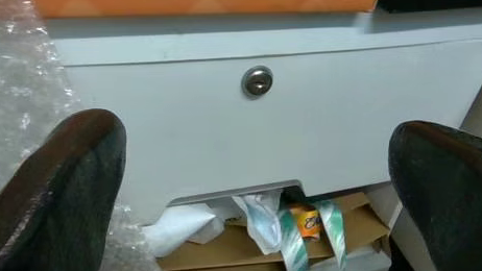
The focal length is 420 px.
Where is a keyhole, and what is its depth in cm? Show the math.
Position in the image: (259, 80)
Endpoints: (242, 89), (272, 74)
Size in pixels = √((272 - 242)² + (89 - 74)²) = 34 px
True size ≈ 2.3 cm
Depth = focal length × true size / size in pixels = 420 × 2.3 / 34 = 28.4 cm
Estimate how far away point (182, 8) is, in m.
0.229
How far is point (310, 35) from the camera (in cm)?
28.0
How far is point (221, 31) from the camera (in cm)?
25.8
